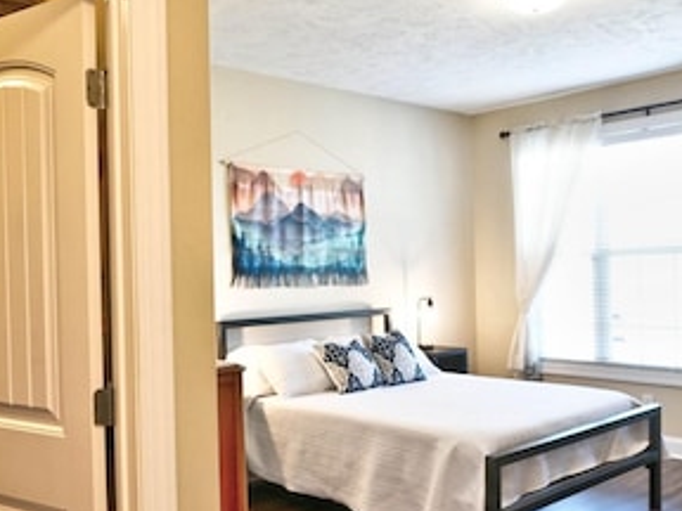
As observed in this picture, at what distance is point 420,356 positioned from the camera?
4.80 metres

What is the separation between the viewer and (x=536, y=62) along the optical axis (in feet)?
15.0

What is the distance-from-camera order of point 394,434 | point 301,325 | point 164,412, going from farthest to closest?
point 301,325 → point 394,434 → point 164,412

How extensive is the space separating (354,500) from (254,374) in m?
1.05

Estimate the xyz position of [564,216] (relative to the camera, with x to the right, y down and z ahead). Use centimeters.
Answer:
(169, -29, 543)

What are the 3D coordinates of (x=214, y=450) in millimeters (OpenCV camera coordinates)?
(-309, 482, 1780)

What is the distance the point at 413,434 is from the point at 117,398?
1943 millimetres

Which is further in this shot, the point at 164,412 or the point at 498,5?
the point at 498,5

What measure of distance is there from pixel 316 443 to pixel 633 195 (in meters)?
2.98

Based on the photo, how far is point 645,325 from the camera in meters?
5.10

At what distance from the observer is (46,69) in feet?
5.67

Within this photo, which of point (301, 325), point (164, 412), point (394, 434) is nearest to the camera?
point (164, 412)

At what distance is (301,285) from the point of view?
16.4 ft

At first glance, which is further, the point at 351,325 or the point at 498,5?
the point at 351,325

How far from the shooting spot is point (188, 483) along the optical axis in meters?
1.70

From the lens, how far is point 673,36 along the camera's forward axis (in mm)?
4102

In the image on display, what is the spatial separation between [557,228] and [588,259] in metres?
0.33

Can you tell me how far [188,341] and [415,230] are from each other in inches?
164

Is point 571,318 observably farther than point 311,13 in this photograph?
Yes

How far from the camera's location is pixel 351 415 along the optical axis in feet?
12.0

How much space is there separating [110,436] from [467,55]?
137 inches

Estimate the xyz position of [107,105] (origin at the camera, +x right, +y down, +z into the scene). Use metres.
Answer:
(-0.52, -0.34, 1.66)

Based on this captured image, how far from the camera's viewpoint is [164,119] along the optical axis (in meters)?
1.65
